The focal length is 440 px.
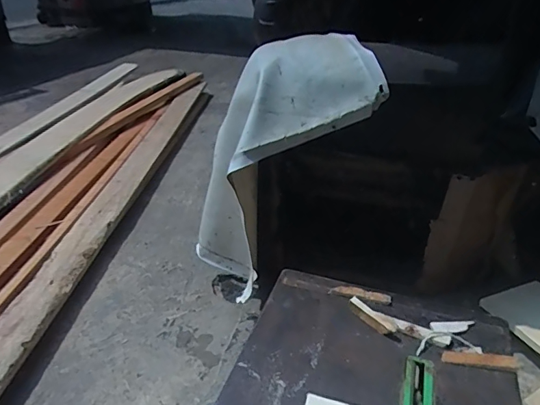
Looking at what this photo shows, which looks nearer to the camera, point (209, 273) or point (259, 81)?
point (259, 81)

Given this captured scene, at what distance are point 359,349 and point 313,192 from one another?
0.43 m

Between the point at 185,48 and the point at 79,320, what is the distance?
7.209 ft

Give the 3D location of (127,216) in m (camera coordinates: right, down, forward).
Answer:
(-0.393, 0.039, 1.222)

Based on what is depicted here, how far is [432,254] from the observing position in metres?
0.93

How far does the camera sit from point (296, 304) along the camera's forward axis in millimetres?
642

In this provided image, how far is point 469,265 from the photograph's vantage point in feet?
3.23

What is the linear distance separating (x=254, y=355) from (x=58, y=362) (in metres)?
0.47

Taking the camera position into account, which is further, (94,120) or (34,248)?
(94,120)

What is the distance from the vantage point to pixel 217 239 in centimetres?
93.8

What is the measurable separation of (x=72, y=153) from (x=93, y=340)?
726 mm

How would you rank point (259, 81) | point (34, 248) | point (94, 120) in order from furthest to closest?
point (94, 120), point (34, 248), point (259, 81)

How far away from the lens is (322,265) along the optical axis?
1.03 meters

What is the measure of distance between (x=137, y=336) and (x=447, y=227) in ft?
2.16

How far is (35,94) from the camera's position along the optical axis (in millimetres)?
2058

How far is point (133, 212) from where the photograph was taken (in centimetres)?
125.0

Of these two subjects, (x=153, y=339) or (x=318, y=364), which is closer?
(x=318, y=364)

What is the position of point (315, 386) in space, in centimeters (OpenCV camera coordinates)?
(5.3, 21.6, 52.1)

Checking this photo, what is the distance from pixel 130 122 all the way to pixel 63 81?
2.344 feet

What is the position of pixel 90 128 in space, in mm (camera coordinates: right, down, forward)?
(-613, -254, 1512)

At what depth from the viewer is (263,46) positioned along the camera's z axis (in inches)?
30.61

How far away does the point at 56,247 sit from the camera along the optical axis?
3.370 ft

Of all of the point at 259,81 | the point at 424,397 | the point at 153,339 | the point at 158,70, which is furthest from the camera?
the point at 158,70
